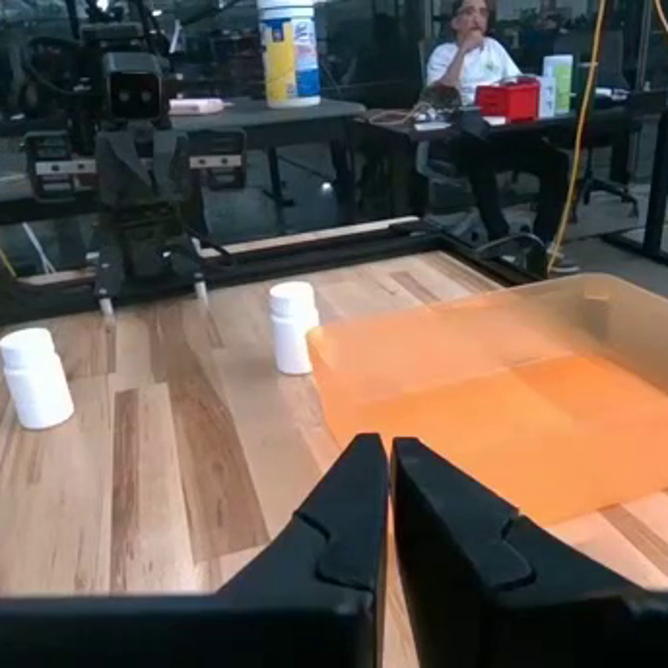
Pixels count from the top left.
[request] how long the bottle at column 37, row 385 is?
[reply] Approximately 7.5 cm
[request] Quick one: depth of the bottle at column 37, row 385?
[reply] Approximately 47.5 cm
